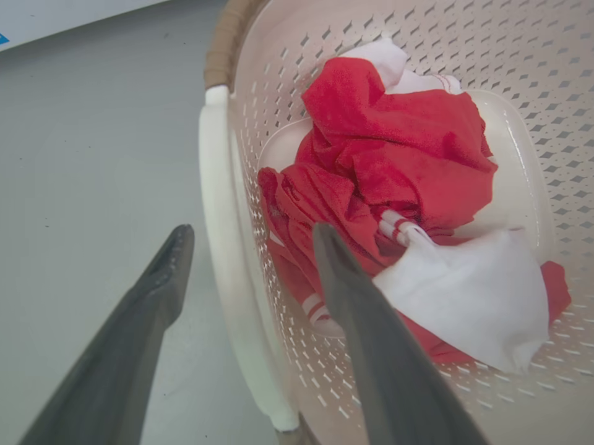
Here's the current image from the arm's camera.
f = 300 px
What is the distance between the camera and the spot at pixel (440, 151)? Answer: about 21 centimetres
Hey, which is nearer the camera, the spot at pixel (401, 204) or the spot at pixel (537, 89)? Answer: the spot at pixel (401, 204)
Give me the range from the camera to the spot at pixel (231, 408). Answer: about 27 centimetres
Quick sanity check: the spot at pixel (104, 66) more than 54 centimetres out from the camera? Answer: no
The spot at pixel (22, 57) is how far from the spot at pixel (401, 204)? Answer: about 37 centimetres
quick q: the spot at pixel (508, 65) under 50 centimetres from the cam? Answer: yes
What distance is the spot at pixel (22, 57) from the camera at? Answer: about 25 centimetres
